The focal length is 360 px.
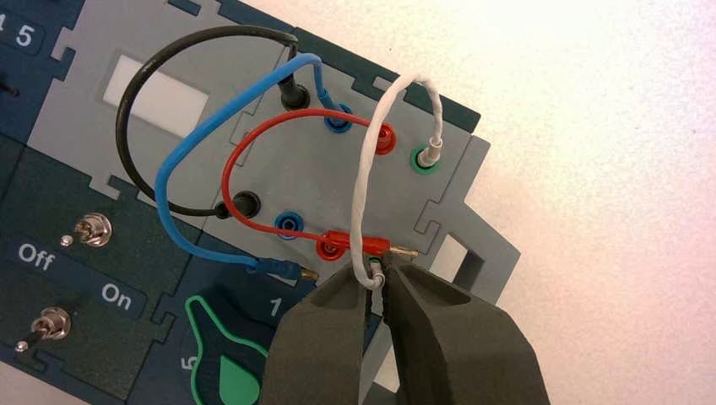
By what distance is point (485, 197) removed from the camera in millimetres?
260

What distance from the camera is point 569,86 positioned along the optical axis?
255mm

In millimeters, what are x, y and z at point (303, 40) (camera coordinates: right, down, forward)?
(-26, -78, 174)

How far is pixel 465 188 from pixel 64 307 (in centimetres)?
21.2

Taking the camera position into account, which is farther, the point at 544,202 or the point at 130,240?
the point at 544,202

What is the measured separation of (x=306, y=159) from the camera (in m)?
0.17

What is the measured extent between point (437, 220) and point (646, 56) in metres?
0.21

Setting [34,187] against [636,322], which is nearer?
[34,187]

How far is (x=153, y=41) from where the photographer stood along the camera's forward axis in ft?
0.57

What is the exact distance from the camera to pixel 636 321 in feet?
0.85

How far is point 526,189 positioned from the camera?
259 millimetres

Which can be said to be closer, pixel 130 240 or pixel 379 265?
pixel 379 265

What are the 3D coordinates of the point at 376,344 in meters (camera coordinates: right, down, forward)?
(0.010, 0.072, 0.179)

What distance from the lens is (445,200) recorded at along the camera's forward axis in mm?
174

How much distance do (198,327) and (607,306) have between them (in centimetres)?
27.5

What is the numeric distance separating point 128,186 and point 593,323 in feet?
1.04

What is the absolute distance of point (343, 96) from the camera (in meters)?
0.17
